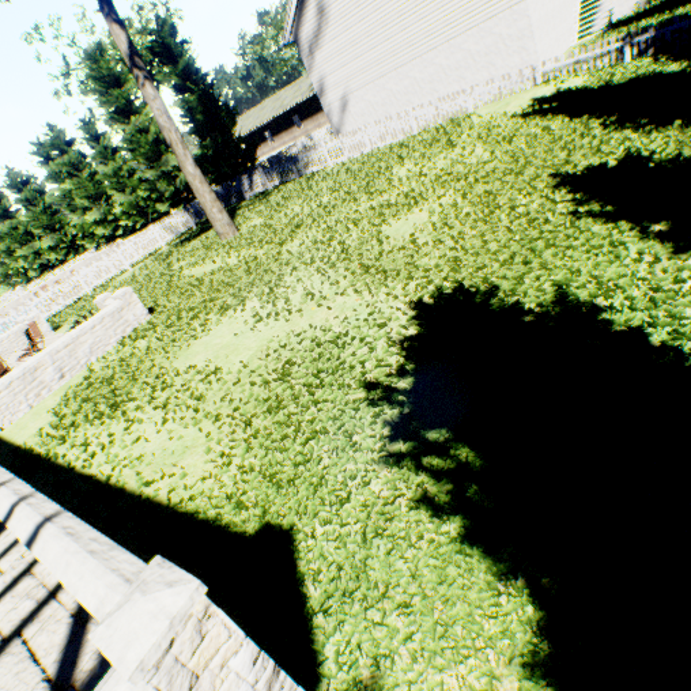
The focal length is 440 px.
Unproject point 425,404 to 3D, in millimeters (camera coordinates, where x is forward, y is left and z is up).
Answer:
(5147, -927, -697)

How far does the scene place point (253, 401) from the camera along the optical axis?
20.7ft

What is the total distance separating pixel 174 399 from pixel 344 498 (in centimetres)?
409

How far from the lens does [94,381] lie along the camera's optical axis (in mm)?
9471

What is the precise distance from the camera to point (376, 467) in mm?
4577

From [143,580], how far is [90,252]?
55456mm

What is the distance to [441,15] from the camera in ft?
58.0

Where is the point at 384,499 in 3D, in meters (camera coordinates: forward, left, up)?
(4.15, -0.36, -1.47)

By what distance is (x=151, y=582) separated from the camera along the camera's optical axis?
2.16 meters

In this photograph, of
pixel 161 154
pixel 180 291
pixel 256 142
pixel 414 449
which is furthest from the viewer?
pixel 161 154

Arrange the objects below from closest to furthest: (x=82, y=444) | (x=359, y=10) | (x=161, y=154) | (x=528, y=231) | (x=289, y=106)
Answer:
(x=82, y=444) → (x=528, y=231) → (x=359, y=10) → (x=161, y=154) → (x=289, y=106)

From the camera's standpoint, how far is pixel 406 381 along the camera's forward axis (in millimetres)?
5595

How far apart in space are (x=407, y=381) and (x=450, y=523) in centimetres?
205

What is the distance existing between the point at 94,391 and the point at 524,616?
8.66 meters

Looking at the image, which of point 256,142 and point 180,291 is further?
point 256,142

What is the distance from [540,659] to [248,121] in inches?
2479

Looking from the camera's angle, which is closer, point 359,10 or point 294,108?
point 359,10

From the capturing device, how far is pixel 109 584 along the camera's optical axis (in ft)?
8.37

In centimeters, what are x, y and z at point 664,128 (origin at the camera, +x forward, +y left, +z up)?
(882, -630, 430)

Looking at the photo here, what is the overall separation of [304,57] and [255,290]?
17227mm

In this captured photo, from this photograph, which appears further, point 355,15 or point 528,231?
point 355,15

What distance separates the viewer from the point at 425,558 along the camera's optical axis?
3.63m

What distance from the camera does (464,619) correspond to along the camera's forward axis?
314cm
